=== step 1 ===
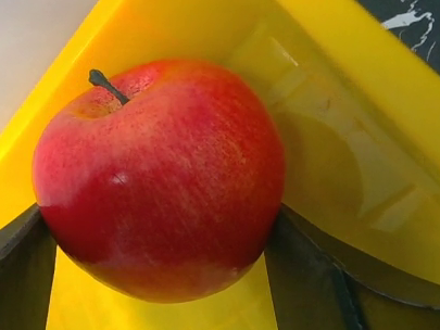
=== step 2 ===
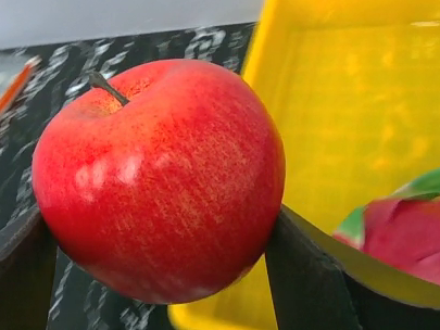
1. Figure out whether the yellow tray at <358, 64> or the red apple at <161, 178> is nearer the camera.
The red apple.
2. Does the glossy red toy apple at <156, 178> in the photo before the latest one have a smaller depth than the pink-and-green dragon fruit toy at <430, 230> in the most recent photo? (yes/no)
Yes.
